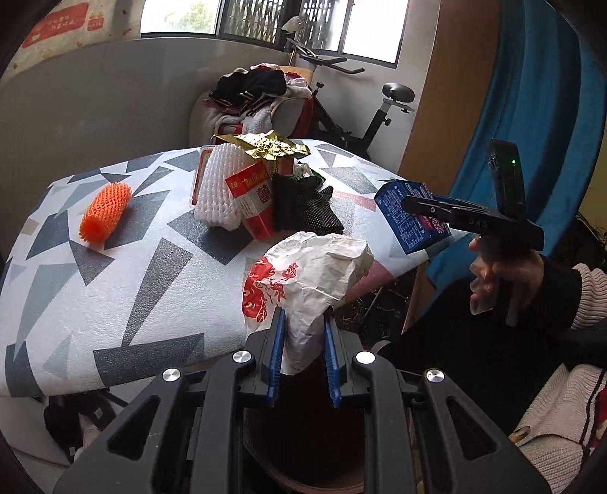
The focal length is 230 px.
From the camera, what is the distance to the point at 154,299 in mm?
201

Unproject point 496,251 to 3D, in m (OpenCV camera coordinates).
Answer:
(0.223, -0.002, 0.200)

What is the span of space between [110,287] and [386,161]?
5.629 ft

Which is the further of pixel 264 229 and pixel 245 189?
pixel 264 229

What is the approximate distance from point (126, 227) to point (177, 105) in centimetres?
113.9

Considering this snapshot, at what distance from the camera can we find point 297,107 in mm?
1088

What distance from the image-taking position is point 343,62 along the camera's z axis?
129.6 centimetres

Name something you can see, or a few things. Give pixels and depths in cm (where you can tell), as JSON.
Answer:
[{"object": "gold foil wrapper", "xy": [266, 146], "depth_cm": 30.1}, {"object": "black dotted cloth", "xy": [304, 205], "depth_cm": 32.9}, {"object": "exercise bike", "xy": [372, 132], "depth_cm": 127.0}, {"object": "table", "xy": [133, 274], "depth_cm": 21.6}, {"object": "orange foam net", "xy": [104, 213]}, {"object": "red box", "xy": [254, 201], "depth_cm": 26.7}]

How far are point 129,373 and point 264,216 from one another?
228 millimetres

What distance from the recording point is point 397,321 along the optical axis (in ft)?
2.731

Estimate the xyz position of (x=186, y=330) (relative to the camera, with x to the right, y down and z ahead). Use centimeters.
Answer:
(-10.5, 7.0, 18.5)

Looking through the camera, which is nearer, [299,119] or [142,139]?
[142,139]

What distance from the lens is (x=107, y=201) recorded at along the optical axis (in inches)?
9.68

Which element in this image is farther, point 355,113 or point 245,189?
point 355,113

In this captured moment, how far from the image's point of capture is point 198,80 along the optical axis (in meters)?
0.980

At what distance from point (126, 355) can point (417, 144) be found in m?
1.207

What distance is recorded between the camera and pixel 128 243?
0.251 metres

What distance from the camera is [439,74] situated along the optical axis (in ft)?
2.221
